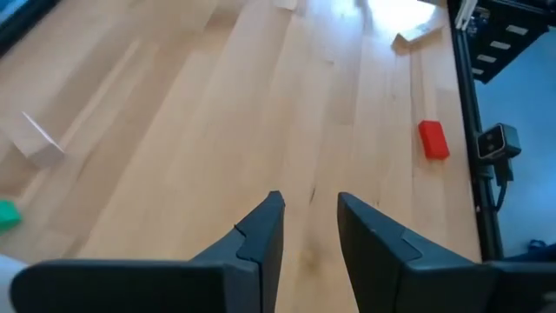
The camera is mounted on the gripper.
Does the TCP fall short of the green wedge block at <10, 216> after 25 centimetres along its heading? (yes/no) No.
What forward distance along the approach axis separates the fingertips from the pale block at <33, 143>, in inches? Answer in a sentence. The axial distance from the jaws to the pale block at <33, 143> is 8.2 inches.
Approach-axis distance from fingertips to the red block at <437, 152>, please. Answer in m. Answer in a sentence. The red block at <437, 152> lies ahead of the gripper tips, along the gripper axis, by 0.307 metres.
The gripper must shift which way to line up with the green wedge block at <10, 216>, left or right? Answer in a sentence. From the hand's current position, the green wedge block at <10, 216> is to the left.
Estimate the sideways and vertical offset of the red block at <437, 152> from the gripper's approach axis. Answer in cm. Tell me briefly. Go 22.6 centimetres to the right and 7.9 centimetres down.
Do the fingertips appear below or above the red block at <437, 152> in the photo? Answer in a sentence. In the photo, the fingertips are below the red block at <437, 152>.
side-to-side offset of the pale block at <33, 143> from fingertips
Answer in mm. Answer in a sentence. The horizontal offset in the image from the tool tip to the pale block at <33, 143> is 294 millimetres to the left.
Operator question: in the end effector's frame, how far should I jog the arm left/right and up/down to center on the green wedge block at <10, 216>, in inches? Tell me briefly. Go 11.7 inches to the left and 4.0 inches down.
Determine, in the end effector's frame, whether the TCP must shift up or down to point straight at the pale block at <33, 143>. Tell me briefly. Move down.
